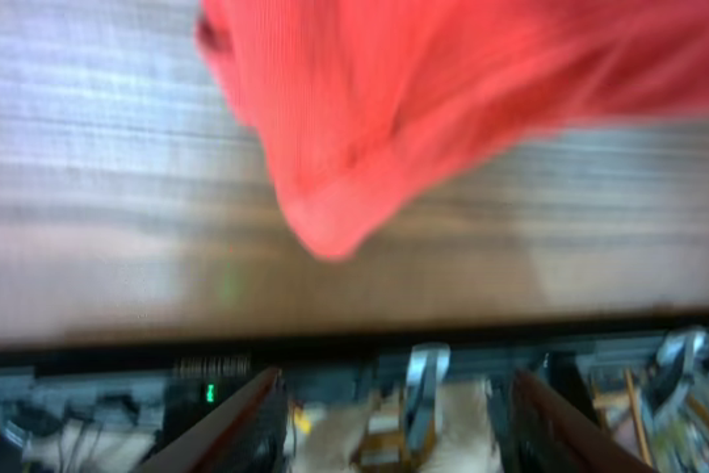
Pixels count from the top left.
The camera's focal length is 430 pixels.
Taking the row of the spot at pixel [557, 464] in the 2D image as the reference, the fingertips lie above it.
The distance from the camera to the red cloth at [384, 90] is 6.0 inches.
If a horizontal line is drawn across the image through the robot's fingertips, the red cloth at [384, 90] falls above it.
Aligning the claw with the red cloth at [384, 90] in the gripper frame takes 0.2 inches left and 2.1 inches up.
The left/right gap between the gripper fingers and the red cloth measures 0.2 inches left.
